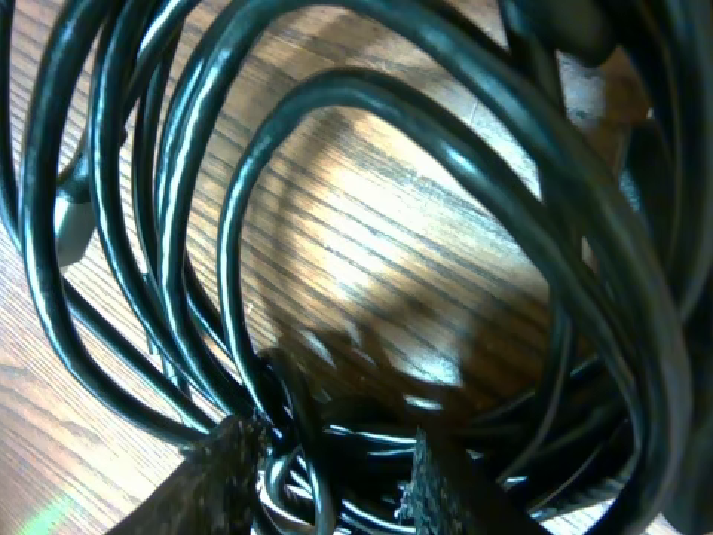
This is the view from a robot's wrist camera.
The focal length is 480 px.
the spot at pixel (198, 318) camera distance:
10.7 cm
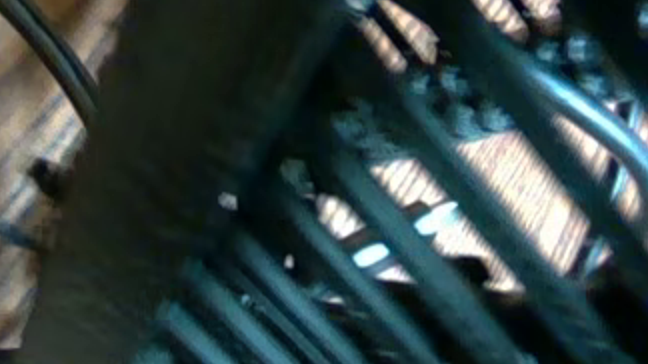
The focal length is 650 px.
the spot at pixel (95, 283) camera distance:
4.5 cm
